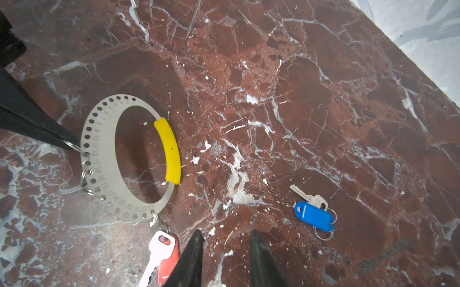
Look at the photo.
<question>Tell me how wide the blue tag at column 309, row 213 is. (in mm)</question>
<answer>22 mm.</answer>
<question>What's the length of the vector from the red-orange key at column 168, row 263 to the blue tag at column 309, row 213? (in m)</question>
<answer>0.170 m.</answer>
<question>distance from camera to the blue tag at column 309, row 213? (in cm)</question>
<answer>20.1 cm.</answer>
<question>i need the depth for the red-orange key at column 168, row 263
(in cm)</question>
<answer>16.9 cm.</answer>
